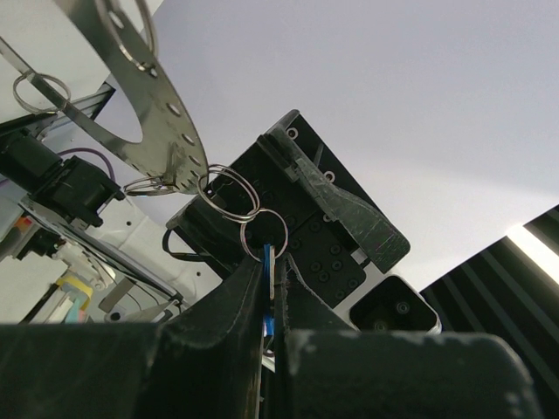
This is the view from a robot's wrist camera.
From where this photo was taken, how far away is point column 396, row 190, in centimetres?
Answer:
84.2
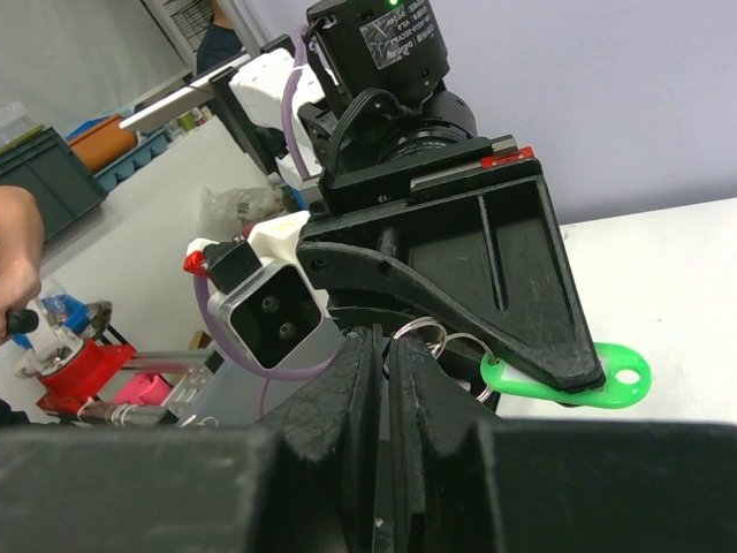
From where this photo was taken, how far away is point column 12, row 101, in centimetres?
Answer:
231.5
